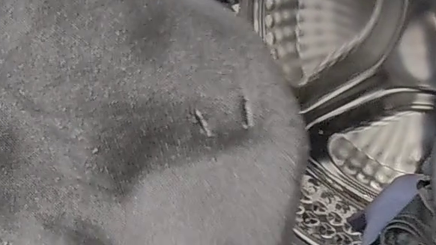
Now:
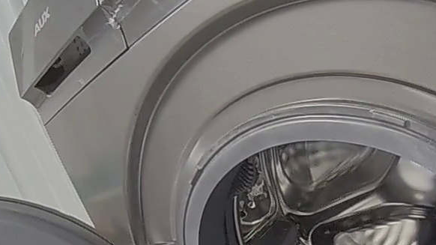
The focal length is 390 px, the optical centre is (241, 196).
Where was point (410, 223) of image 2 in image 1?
[414, 117]
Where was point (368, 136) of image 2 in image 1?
out of view
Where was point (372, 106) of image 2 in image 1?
out of view
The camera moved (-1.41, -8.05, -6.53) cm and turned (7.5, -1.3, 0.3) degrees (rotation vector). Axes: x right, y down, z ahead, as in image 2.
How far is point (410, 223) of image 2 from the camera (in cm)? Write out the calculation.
Same point in image 1: (414, 117)
Lens distortion: too large to triangulate
Depth by eye ~ 54.1 cm
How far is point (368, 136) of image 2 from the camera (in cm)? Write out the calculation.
Same point in image 1: out of view, so can't triangulate
Depth by eye ~ 21.4 cm
